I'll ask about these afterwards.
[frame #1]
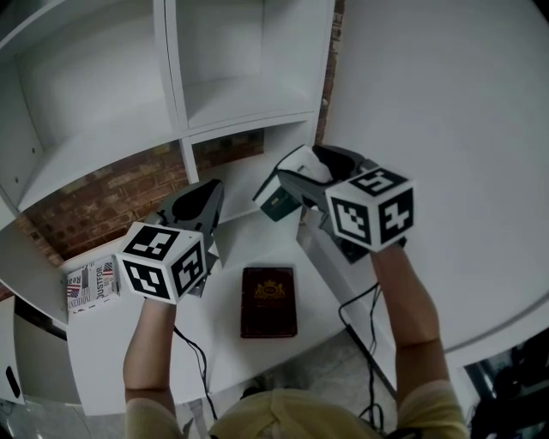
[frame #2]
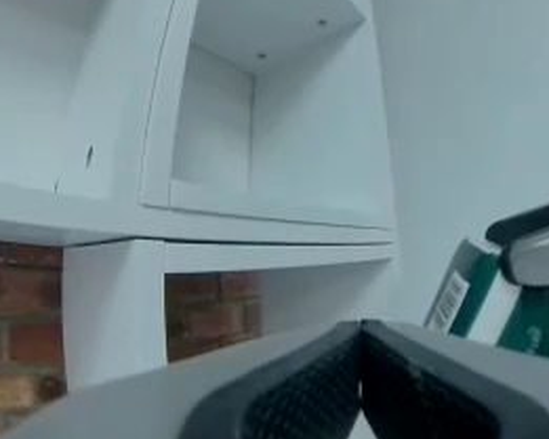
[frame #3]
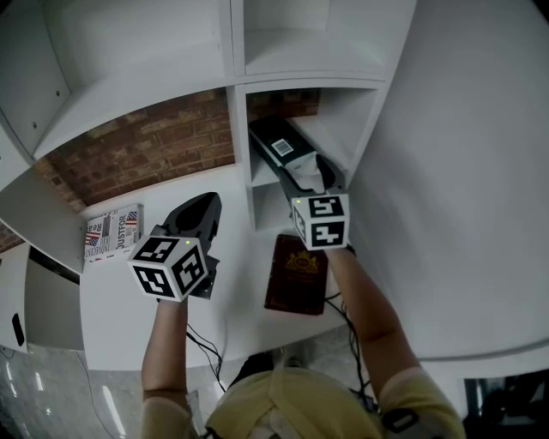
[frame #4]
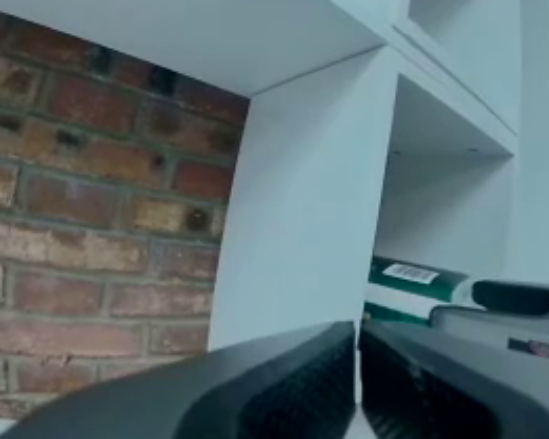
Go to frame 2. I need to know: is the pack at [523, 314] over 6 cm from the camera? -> Yes.
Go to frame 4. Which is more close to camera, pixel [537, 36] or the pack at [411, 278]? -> The pack at [411, 278].
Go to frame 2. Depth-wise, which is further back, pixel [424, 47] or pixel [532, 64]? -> Pixel [424, 47].
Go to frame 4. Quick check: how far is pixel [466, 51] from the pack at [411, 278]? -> 38.7 cm.
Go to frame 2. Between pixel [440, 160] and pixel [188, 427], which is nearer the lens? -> Pixel [188, 427].
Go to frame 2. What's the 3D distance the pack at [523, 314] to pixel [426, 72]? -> 72.8 cm.
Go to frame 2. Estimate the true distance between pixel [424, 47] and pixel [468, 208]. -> 44.3 cm.
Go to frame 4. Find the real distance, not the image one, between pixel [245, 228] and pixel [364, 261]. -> 16.8 cm.
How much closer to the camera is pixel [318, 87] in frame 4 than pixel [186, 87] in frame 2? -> 20.5 cm.
